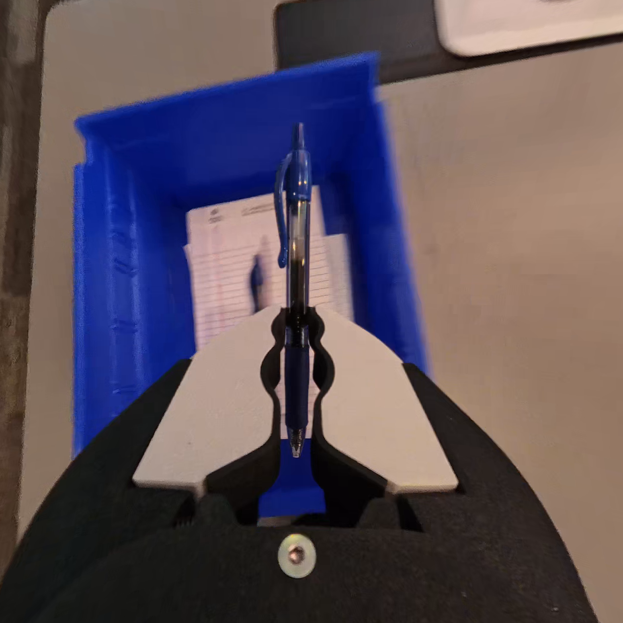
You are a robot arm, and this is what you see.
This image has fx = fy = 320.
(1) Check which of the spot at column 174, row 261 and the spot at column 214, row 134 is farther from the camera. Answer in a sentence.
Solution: That's the spot at column 174, row 261.
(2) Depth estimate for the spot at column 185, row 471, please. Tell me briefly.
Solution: Roughly 0.062 meters.
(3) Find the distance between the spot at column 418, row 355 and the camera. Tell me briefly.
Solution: Maybe 0.183 meters.
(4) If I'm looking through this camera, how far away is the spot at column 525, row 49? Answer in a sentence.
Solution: It's about 0.326 meters away.
